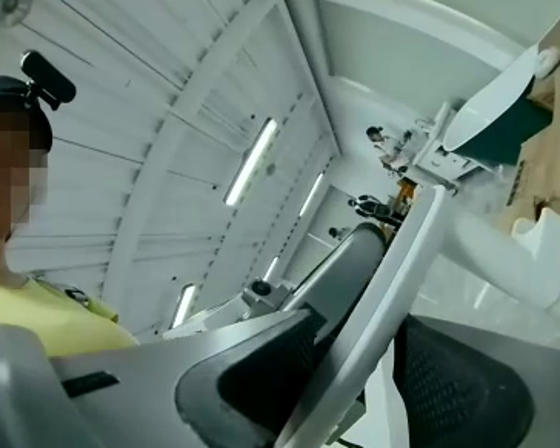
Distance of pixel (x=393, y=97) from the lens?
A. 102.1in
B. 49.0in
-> A
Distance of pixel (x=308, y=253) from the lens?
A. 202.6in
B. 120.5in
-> A
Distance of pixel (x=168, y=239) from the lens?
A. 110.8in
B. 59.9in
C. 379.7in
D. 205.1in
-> A
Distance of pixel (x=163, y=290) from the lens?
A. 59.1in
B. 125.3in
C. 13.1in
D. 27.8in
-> B
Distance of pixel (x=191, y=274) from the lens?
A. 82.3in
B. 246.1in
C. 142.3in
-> C
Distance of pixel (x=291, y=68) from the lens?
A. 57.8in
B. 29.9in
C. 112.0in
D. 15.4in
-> C
